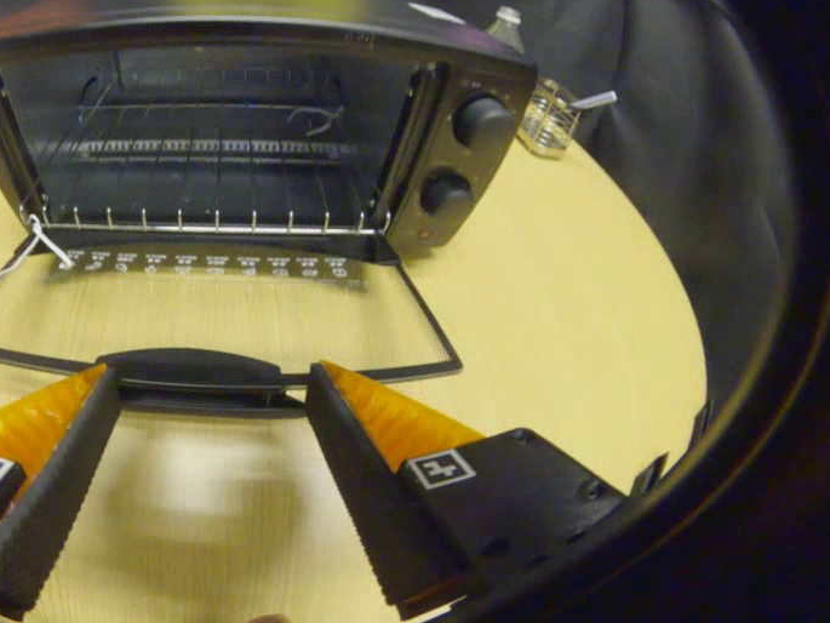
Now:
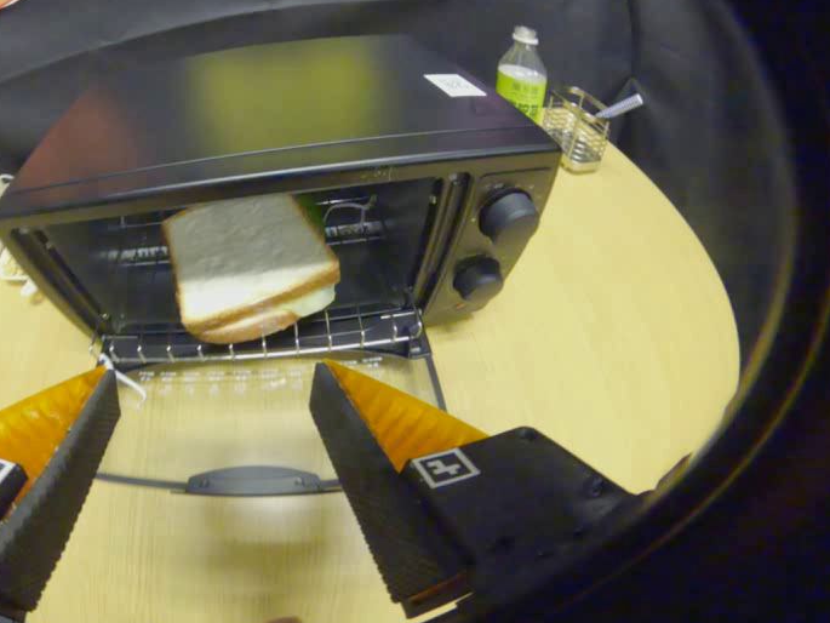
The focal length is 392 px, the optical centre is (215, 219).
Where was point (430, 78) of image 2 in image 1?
[414, 6]
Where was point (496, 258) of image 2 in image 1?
[467, 176]
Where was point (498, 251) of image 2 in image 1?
[471, 163]
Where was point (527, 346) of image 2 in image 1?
[490, 298]
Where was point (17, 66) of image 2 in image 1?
out of view
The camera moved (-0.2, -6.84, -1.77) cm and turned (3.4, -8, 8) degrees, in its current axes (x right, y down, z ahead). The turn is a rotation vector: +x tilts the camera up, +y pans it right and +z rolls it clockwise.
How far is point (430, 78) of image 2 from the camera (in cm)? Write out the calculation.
In image 1: (414, 6)
Lens distortion: too large to triangulate
Depth by eye ≈ 21.4 cm
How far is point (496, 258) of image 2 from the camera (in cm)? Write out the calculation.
In image 1: (467, 176)
Lens distortion: too large to triangulate
Depth by eye ≈ 19.7 cm
